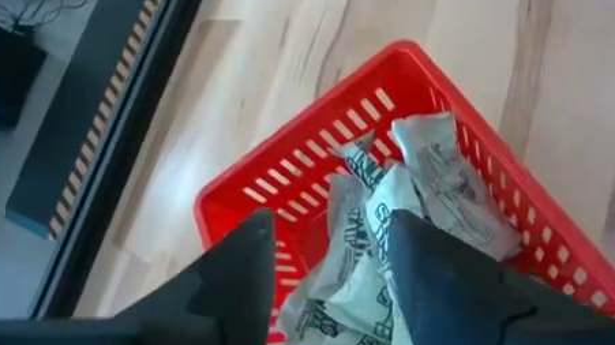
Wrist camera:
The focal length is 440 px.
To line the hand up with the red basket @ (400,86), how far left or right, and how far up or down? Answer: Right by 32mm, up by 20mm.
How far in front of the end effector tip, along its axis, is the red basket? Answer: Approx. 77mm.
